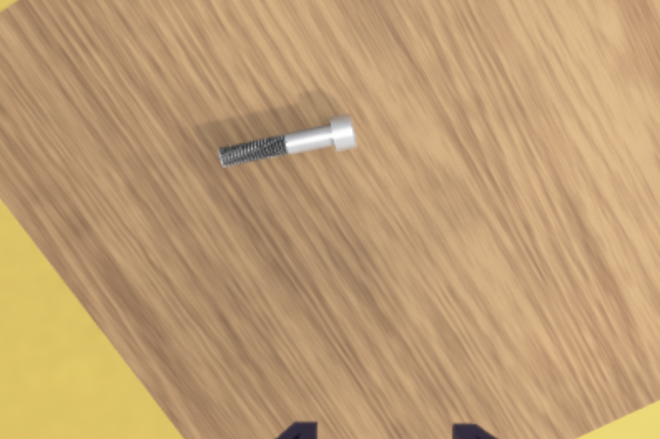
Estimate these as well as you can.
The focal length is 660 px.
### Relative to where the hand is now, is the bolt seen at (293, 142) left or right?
Left

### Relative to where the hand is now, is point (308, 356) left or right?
Left

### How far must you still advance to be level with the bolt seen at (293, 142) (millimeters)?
113 millimeters

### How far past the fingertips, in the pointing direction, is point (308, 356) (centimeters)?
13 centimeters

